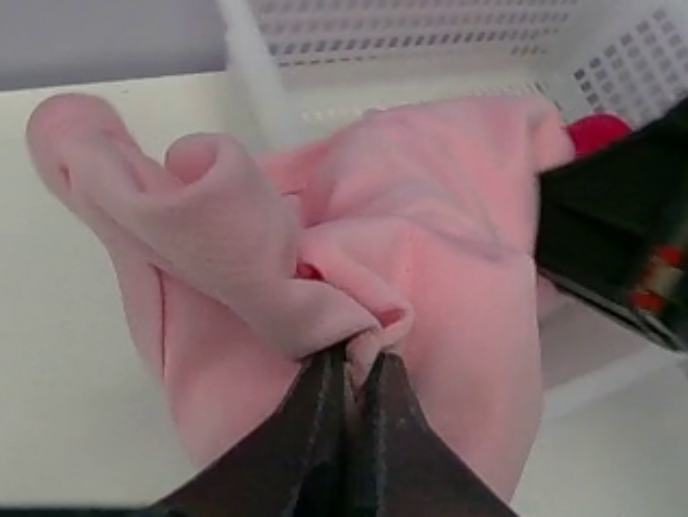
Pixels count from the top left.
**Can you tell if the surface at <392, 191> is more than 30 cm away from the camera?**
No

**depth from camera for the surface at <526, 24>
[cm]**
It's 58.0 cm away.

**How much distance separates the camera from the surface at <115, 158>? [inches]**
5.8 in, roughly.

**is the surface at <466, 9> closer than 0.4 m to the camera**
No

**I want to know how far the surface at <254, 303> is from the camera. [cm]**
14.3 cm or so.

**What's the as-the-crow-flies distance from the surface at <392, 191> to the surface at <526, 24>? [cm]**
Straight line: 45.6 cm.

